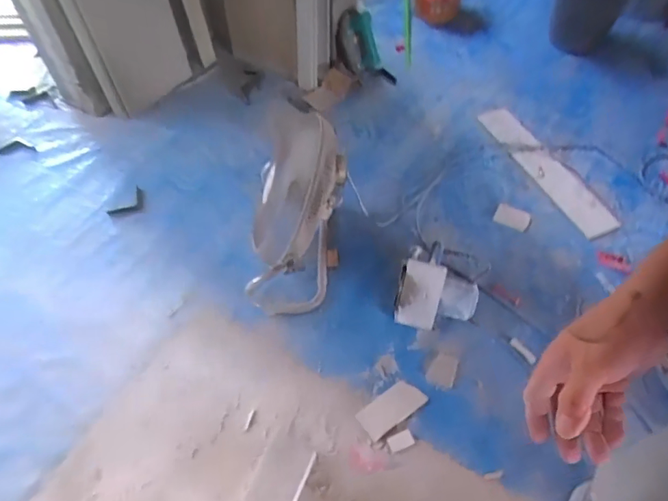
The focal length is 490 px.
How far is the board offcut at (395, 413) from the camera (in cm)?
110.9
